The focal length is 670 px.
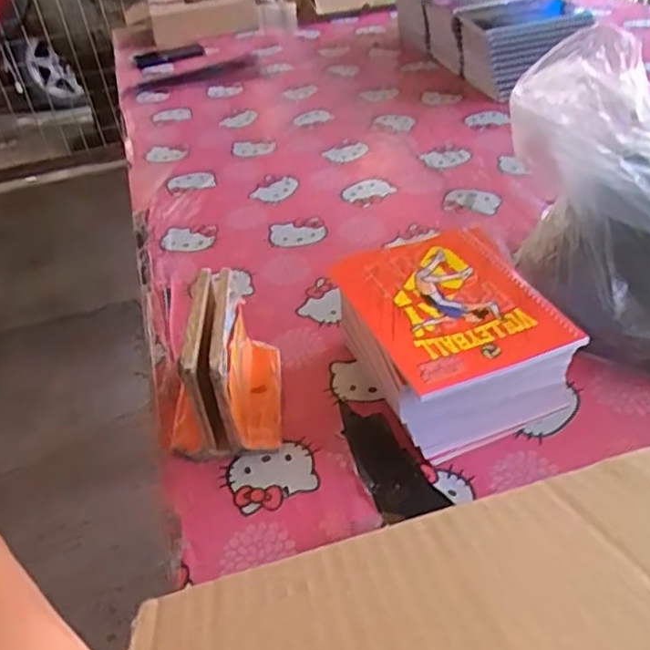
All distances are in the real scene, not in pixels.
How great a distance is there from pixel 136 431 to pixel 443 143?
4.384ft

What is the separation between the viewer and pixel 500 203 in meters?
0.936

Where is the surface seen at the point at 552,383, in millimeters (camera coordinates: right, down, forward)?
(195, 50, 567)

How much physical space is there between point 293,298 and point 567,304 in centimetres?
31.9

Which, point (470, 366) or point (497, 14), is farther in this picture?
point (497, 14)

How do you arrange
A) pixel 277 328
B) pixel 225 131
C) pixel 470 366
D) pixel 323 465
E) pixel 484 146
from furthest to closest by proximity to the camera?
pixel 225 131 > pixel 484 146 > pixel 277 328 > pixel 323 465 > pixel 470 366

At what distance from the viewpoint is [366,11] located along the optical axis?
172.2 cm

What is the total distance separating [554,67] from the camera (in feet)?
2.266

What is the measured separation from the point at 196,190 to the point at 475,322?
0.644 meters

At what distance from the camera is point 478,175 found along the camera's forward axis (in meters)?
1.031

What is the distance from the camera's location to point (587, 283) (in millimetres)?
643

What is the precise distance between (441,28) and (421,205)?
69.5 cm

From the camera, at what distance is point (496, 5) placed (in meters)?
1.291

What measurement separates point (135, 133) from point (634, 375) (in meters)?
1.052

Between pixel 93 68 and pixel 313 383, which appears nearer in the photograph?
pixel 313 383

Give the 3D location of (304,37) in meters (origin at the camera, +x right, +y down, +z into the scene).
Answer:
(-0.052, -0.722, 1.745)

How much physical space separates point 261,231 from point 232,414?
0.431 metres

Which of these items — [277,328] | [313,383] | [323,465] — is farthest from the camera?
[277,328]

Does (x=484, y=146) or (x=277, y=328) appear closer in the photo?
(x=277, y=328)

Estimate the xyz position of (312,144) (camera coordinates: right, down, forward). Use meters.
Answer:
(-0.021, -0.304, 1.157)

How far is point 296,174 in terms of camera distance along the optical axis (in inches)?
42.71

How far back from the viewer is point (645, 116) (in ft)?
2.247

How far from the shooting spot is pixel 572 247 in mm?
676
